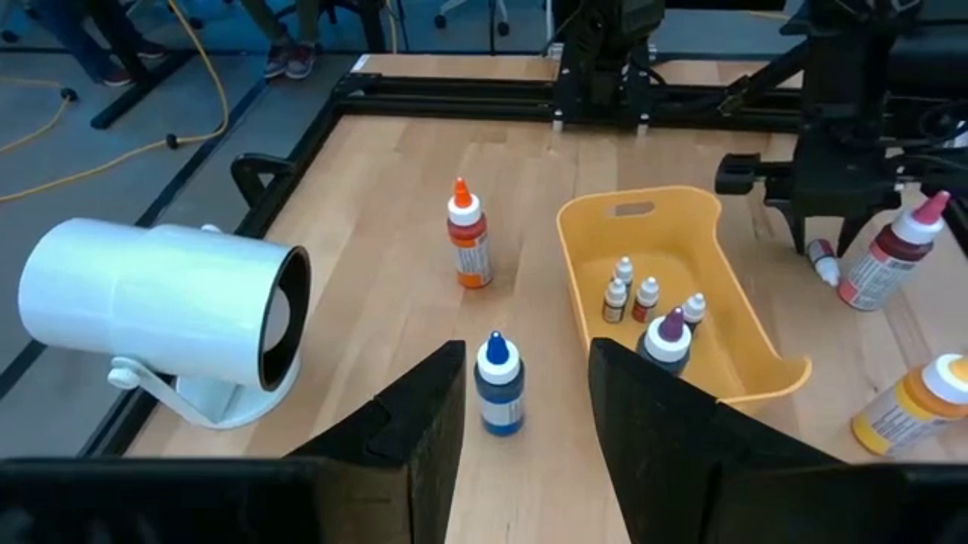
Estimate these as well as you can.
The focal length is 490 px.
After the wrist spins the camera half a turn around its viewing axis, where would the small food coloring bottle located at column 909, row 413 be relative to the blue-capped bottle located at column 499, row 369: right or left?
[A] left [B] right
[A] left
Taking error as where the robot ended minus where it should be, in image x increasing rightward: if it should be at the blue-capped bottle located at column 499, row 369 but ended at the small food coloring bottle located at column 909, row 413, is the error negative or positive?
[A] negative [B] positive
[B] positive
